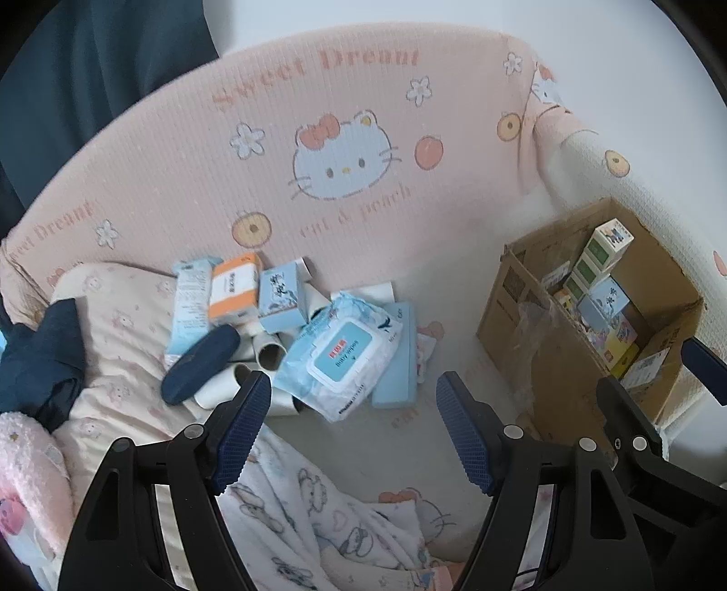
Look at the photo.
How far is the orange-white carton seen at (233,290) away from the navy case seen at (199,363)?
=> In the real scene, the orange-white carton seen at (233,290) and the navy case seen at (199,363) are separated by 12.3 centimeters, point to point.
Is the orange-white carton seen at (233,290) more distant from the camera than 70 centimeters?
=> no
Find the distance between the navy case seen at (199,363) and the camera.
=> Relative to the camera, the navy case seen at (199,363) sits at a depth of 34.1 centimeters.
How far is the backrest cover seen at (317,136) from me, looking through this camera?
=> From where the picture was taken, the backrest cover seen at (317,136) is about 39.0 centimeters away.
